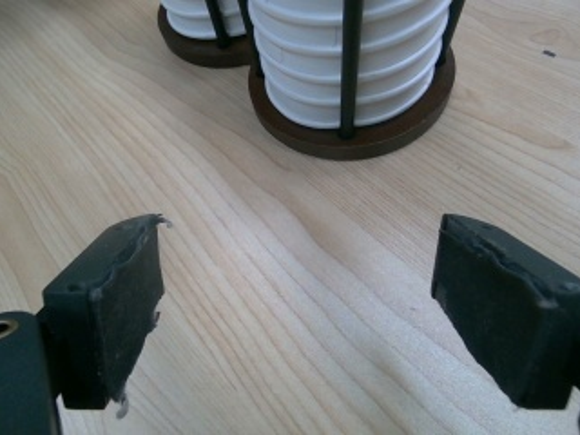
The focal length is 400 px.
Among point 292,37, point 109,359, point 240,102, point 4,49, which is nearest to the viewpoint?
point 109,359

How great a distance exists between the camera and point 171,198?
0.201 meters

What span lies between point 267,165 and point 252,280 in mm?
62

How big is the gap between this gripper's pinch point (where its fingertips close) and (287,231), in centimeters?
7.1

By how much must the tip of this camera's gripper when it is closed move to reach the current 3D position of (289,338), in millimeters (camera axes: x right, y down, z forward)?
(-2, 43, 47)

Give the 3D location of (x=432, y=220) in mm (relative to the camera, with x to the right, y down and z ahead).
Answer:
(62, 1, 177)

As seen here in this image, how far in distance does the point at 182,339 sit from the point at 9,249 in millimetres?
114

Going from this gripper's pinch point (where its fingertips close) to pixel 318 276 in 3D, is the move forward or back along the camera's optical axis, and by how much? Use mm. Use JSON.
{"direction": "forward", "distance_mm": 58}

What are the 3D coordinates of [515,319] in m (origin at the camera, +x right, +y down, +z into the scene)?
(0.040, 0.018, 0.073)

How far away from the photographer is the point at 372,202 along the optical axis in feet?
0.607

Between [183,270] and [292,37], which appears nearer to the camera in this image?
[292,37]

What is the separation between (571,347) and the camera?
0.068 m

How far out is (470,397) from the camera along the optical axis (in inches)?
5.61

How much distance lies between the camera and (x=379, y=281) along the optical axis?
16.7 centimetres

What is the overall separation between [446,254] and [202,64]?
0.205 meters

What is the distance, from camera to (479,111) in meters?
0.202

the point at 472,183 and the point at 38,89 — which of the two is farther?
the point at 38,89

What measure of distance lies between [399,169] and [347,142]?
1.11 inches

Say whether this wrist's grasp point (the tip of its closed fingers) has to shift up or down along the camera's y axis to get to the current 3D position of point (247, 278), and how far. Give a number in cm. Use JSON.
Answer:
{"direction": "down", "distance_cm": 2.1}

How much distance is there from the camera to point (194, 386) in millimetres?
155

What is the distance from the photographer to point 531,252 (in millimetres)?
79

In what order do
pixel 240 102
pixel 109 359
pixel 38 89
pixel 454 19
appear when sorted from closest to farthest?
1. pixel 109 359
2. pixel 454 19
3. pixel 240 102
4. pixel 38 89

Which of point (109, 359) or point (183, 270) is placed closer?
point (109, 359)

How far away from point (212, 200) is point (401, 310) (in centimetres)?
10.2

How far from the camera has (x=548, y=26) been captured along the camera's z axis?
0.734 feet

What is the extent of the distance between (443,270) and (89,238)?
171 mm

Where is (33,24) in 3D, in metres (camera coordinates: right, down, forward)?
(-0.203, -0.153, 0.298)
